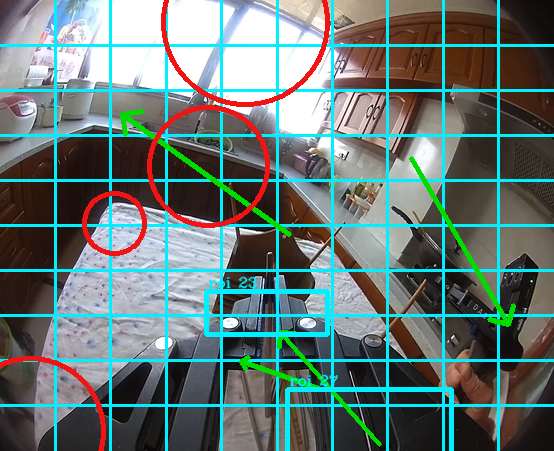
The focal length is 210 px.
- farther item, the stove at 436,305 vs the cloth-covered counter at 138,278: The stove
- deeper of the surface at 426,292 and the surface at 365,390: The surface at 426,292
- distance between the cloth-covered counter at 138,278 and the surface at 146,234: 0.15 meters
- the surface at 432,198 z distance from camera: 0.78 meters
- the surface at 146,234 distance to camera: 0.47 meters
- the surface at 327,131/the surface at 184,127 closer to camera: The surface at 184,127
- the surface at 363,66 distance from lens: 1.07 meters
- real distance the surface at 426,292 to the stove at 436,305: 0.09 meters
